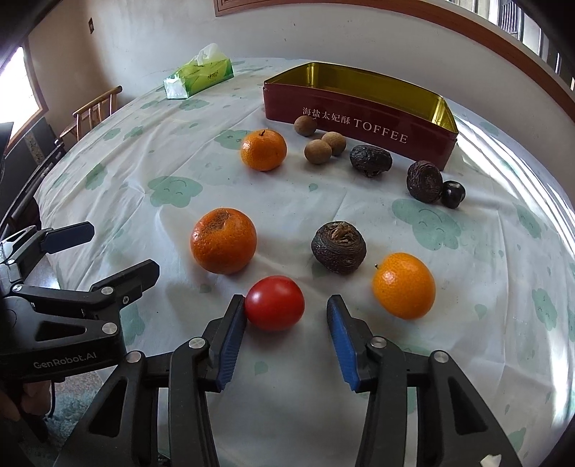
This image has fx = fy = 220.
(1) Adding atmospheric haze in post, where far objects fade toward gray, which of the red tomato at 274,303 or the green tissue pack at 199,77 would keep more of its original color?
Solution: the red tomato
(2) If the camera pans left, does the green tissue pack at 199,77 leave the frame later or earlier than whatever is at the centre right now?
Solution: later
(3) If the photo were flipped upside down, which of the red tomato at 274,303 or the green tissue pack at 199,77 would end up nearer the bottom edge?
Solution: the green tissue pack
